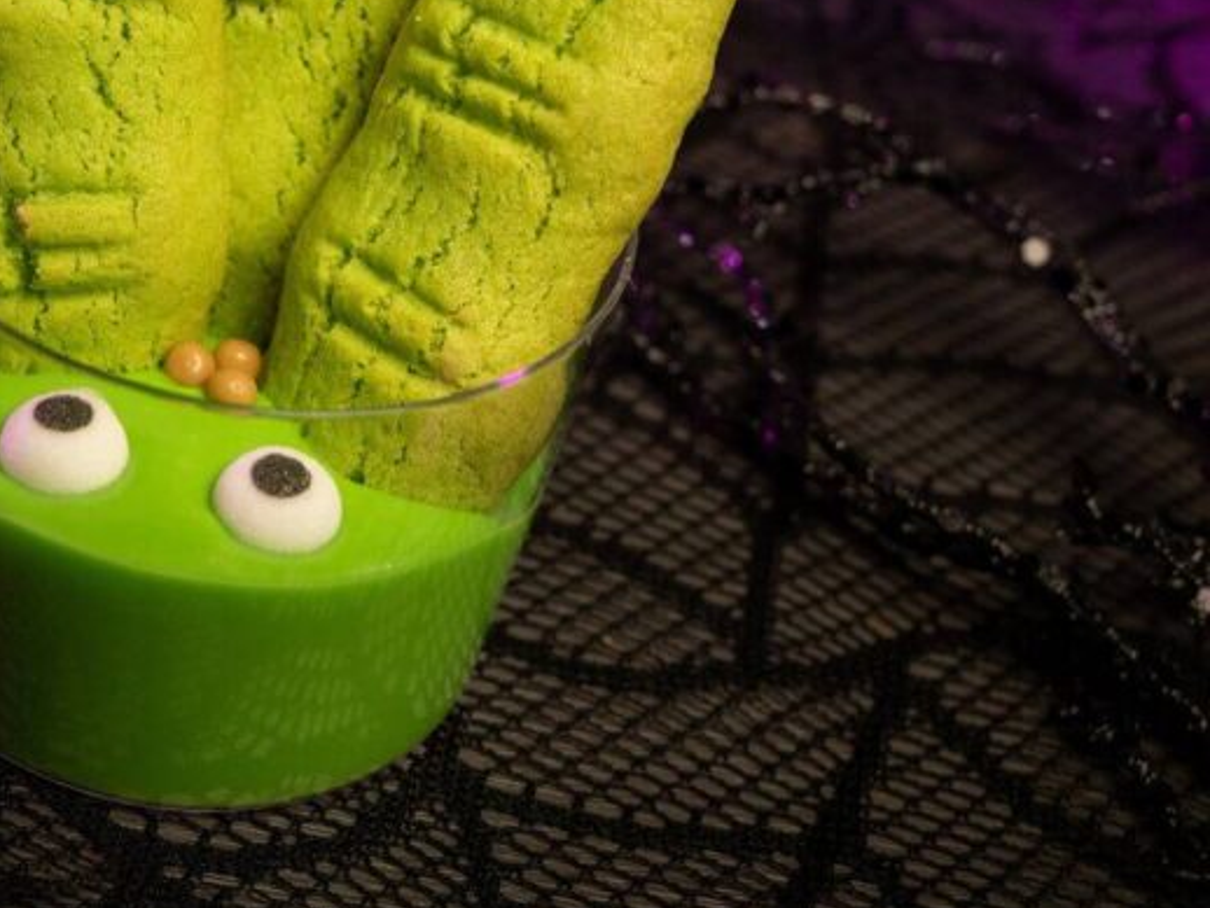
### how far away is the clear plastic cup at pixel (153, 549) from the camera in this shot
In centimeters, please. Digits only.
31.0

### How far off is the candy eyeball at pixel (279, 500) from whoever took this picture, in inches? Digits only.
12.2

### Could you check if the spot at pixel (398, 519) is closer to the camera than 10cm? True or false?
false

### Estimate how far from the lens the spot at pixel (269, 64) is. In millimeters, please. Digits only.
333

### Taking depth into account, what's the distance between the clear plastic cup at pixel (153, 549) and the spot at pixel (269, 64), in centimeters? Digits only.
5.4

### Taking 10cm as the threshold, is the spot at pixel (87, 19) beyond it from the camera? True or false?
true

